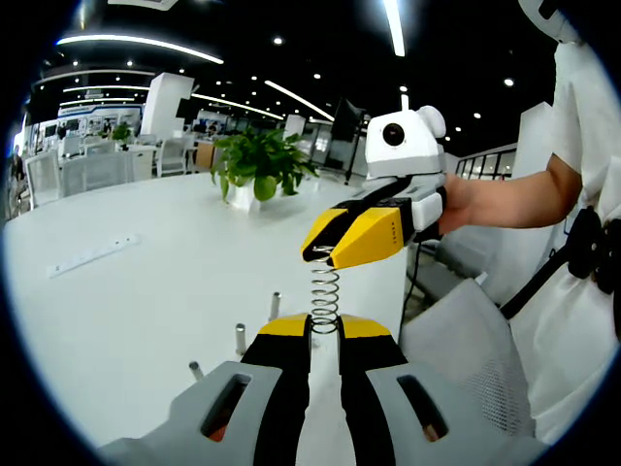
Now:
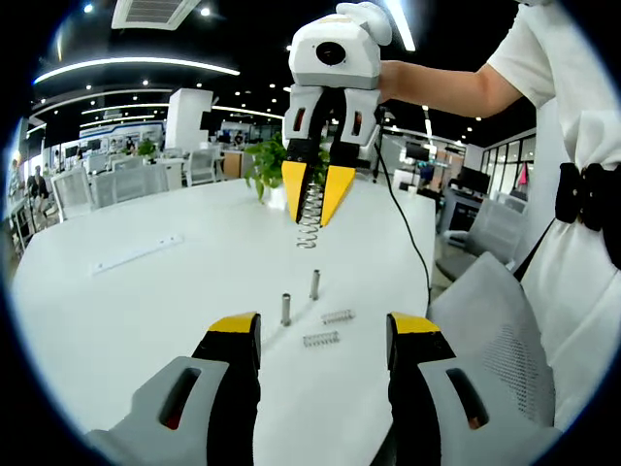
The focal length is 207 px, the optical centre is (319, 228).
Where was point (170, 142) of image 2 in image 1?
[145, 128]
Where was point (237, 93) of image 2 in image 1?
[218, 83]
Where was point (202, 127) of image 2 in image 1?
[178, 115]
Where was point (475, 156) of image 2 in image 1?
[451, 165]
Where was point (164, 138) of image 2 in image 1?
[141, 123]
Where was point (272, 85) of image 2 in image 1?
[254, 78]
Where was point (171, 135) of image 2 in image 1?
[147, 120]
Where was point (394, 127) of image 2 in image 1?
hidden
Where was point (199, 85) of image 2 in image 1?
[181, 71]
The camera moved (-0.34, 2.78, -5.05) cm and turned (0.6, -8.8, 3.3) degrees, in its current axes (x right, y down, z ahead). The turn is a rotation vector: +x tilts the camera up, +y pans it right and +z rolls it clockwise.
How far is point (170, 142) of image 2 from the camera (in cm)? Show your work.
Same point in image 1: (145, 128)
Lens distortion: too large to triangulate
Depth ≈ 411.5 cm
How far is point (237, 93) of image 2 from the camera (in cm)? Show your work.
Same point in image 1: (218, 83)
Lens distortion: too large to triangulate
Depth ≈ 466.9 cm
